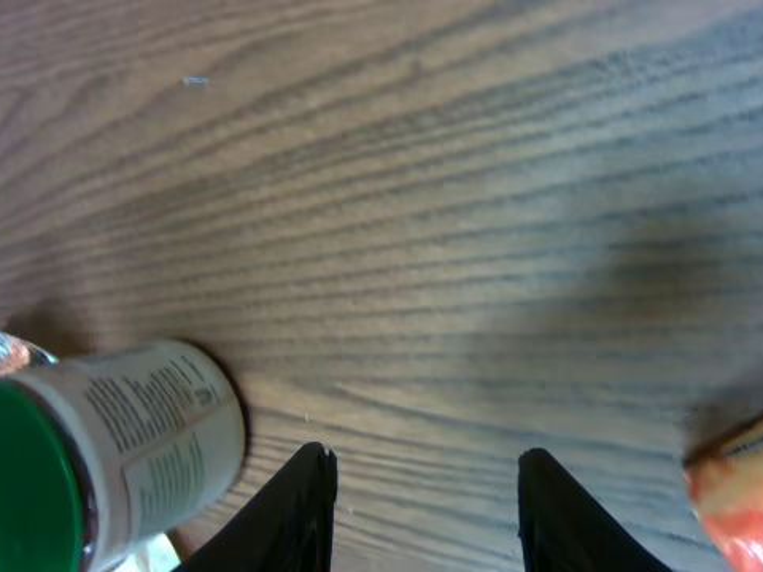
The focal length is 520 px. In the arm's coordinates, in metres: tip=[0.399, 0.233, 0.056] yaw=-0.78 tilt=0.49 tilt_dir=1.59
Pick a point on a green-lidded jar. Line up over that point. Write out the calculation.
Green-lidded jar: pixel (7, 490)
Going straight down, the gripper lands at: (515, 382)
Error right in the image ≈ -0.104 m
Error up in the image ≈ -0.017 m
Image right, in the arm's axes = (cos(yaw), sin(yaw)) = (cos(-0.78), sin(-0.78)) = (0.711, -0.703)
Image up, in the arm's axes = (-sin(yaw), cos(yaw)) = (0.703, 0.711)
Move = error right × image right + error up × image up = -0.104 × (0.711, -0.703) + (-0.017) × (0.703, 0.711) = (-0.086, 0.061) m
Target = tip + move = (0.399, 0.233) + (-0.086, 0.061) = (0.313, 0.294) m
Length of the move = √((-0.086)² + 0.061²) = 0.105 m
Already lined up (within 0.02 m)? 0.105 ≥ 0.02, so no
